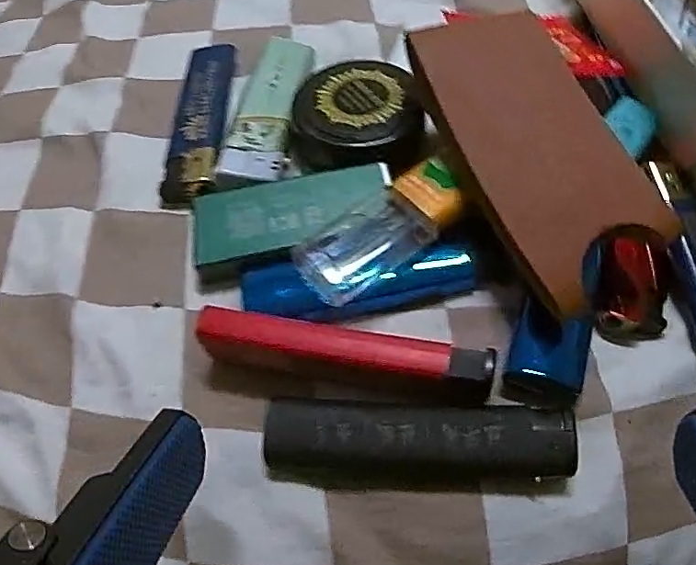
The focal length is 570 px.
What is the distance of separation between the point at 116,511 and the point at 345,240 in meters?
0.098

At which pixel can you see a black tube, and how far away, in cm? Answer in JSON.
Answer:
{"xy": [419, 439], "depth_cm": 13.3}

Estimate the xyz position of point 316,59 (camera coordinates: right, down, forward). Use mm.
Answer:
(-15, -95, 229)

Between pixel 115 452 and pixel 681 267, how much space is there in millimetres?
177

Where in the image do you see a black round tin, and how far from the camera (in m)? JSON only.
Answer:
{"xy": [359, 116], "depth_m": 0.186}

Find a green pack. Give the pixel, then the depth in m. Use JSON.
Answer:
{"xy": [284, 221], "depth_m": 0.173}

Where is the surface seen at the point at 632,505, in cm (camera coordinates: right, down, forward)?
(7.4, 6.2, 13.0)

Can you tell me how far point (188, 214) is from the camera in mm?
190

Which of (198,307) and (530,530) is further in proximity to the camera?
(198,307)

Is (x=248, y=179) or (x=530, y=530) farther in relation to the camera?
(x=248, y=179)

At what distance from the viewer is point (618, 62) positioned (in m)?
0.194

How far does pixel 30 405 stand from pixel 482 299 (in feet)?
0.479

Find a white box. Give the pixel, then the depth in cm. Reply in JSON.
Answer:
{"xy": [633, 19], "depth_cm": 17.7}

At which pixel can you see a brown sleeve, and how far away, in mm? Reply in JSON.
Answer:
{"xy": [532, 148], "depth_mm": 149}

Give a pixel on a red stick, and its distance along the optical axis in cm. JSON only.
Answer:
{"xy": [339, 347], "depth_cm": 14.0}

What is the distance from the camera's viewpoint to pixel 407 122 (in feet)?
0.607

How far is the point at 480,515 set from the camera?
0.436 feet

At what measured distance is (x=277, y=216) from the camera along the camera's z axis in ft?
0.574

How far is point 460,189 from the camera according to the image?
0.532 ft

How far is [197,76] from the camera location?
21.8 cm

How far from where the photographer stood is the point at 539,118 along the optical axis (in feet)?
0.499

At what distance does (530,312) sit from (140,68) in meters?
0.202

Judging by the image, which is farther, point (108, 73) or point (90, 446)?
point (108, 73)
